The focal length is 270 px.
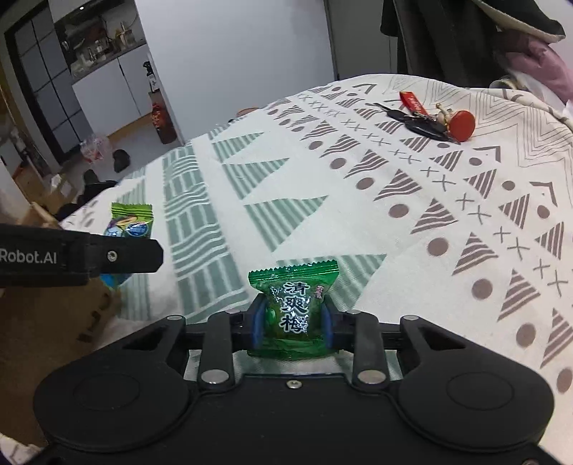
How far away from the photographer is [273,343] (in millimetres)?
120

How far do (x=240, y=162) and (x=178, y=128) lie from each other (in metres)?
1.16

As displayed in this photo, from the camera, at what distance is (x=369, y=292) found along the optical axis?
16.4 cm

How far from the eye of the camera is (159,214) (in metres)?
0.28

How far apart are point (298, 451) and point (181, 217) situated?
263 mm

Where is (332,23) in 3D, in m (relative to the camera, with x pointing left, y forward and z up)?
(-0.206, 1.109, 1.149)

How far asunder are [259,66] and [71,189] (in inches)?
60.09

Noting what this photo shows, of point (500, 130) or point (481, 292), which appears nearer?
point (481, 292)

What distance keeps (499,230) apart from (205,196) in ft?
0.94

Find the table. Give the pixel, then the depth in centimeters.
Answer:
(394,214), 20.4 centimeters

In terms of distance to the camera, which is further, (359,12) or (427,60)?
(359,12)

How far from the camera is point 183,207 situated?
27.4cm

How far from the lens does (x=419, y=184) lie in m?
0.22

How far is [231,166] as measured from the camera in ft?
1.00

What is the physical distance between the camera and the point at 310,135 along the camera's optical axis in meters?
0.31

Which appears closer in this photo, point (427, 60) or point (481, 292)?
point (481, 292)

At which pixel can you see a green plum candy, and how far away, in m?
(292, 307), 0.123 m

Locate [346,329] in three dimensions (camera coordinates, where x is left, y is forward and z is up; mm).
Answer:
(-20, 94, -35)

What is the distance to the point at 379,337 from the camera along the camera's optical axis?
7.6 cm
